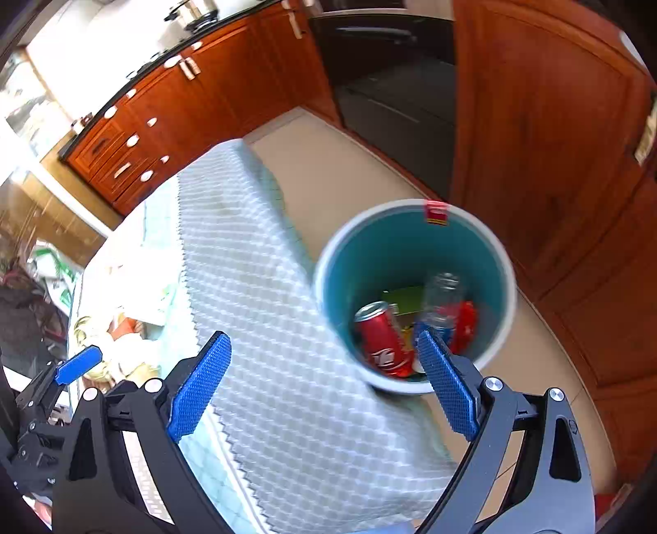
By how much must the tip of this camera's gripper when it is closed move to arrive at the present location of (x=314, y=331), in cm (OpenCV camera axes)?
(-1.0, 2.0, 7.7)

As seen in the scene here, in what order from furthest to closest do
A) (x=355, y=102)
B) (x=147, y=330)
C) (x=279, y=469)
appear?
1. (x=355, y=102)
2. (x=147, y=330)
3. (x=279, y=469)

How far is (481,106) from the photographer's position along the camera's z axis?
326 millimetres

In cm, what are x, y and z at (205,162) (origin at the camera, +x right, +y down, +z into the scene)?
(-23.0, -19.7, 41.7)

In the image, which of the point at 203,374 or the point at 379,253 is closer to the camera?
the point at 203,374

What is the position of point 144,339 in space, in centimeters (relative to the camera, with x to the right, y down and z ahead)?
(-24.1, 9.9, 26.2)

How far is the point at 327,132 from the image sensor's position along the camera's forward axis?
45.49 inches

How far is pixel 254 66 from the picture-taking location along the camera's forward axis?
3.176 feet

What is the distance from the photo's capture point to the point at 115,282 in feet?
1.12

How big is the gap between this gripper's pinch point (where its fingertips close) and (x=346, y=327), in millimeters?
238

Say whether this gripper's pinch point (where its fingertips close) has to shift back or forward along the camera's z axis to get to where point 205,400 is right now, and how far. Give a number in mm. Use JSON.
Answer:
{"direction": "back", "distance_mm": 49}

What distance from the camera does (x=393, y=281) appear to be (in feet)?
1.45

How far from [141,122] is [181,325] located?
126.9cm

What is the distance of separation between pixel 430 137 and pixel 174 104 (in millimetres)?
1195

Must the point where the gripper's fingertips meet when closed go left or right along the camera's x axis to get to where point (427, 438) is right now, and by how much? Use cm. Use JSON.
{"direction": "right", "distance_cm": 10.9}

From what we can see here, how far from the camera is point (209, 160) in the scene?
41.6 centimetres

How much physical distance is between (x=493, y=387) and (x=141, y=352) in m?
0.31

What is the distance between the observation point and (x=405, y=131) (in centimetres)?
62.6

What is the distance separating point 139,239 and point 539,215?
0.76m

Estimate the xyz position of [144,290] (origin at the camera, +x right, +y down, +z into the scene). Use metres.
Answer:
(-0.202, 0.028, 0.228)

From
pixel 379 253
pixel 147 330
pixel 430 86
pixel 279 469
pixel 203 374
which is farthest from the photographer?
pixel 430 86

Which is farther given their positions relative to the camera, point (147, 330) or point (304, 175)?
point (304, 175)

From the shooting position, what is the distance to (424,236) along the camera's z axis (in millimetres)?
340

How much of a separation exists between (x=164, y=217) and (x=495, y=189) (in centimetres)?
65.6

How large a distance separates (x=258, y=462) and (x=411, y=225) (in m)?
0.33

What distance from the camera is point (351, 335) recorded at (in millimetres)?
369

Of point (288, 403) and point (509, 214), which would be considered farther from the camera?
point (509, 214)
